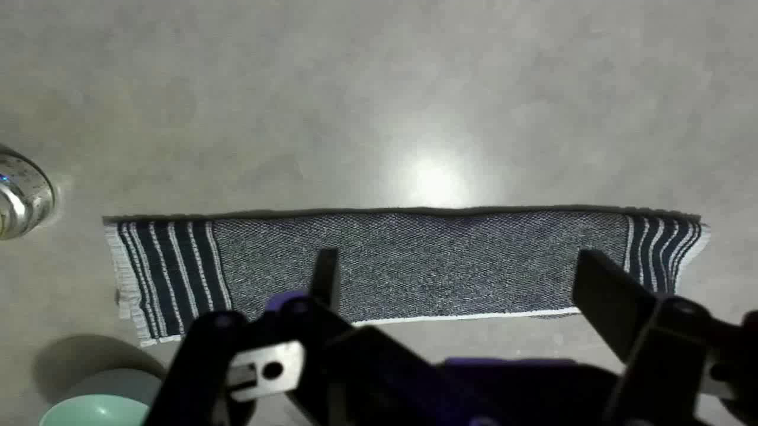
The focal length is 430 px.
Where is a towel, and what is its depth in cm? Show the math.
Position in the image: (464, 265)
Endpoints: (116, 284), (702, 248)
Size in pixels = sqrt((702 - 116)**2 + (284 - 248)**2) = 587 px
Real size ~ 68.6 cm
Distance from the camera = focal length * real size / size in pixels = 430 * 68.6 / 587 = 50.3 cm
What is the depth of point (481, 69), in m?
0.427
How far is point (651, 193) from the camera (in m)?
0.512
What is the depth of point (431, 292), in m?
0.512
